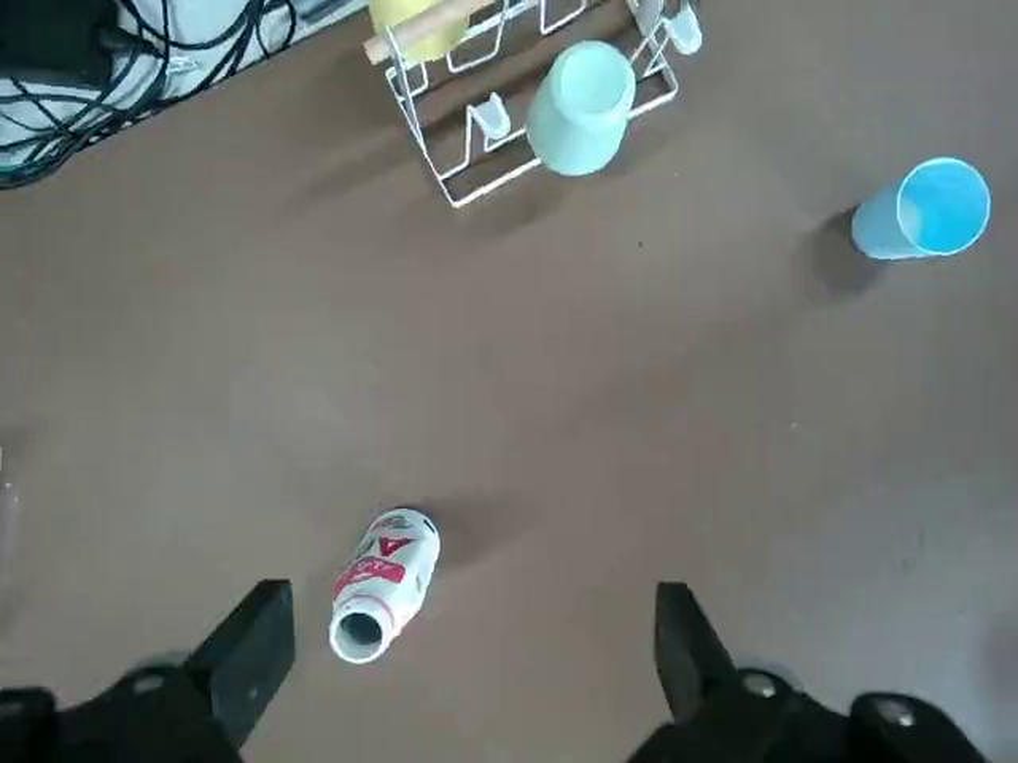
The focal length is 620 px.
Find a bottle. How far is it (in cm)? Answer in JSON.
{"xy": [382, 579], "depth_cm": 42.1}
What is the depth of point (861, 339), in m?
0.578
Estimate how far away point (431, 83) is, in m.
0.550
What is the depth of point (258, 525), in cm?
56.8
